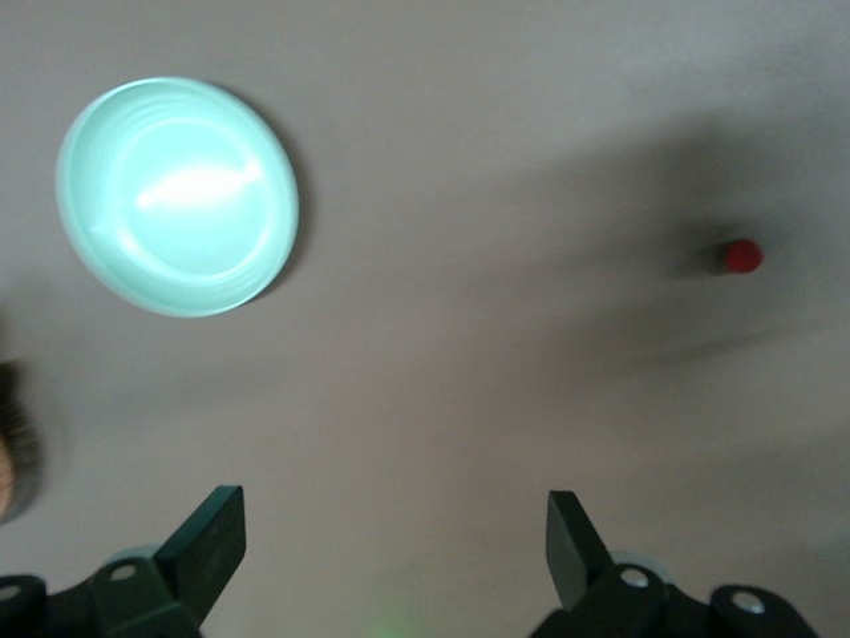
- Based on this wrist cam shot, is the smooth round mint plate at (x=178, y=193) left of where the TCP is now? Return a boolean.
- true
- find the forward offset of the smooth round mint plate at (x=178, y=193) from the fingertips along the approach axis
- 30.4 centimetres
